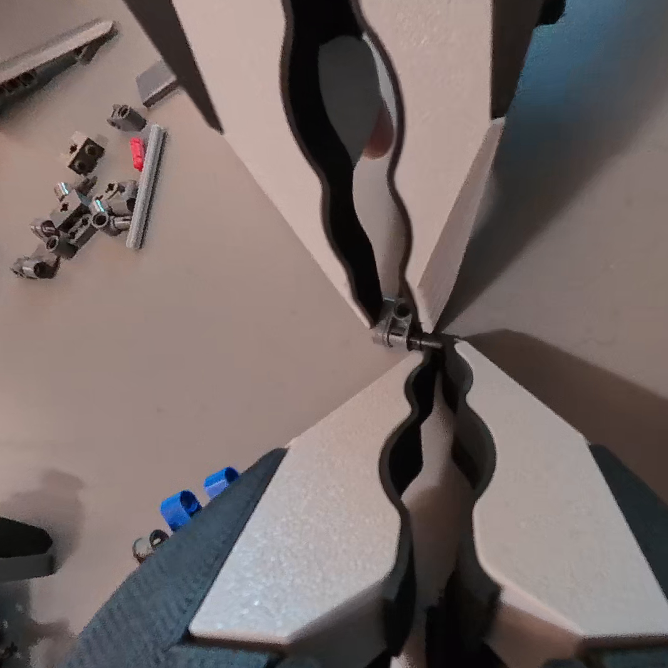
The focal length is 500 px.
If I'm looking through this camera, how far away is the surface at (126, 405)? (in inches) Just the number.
8.2
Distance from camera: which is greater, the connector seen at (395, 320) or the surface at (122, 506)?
surface at (122, 506)
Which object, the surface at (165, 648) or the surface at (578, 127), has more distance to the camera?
surface at (578, 127)
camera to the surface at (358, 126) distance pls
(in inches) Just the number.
6.2
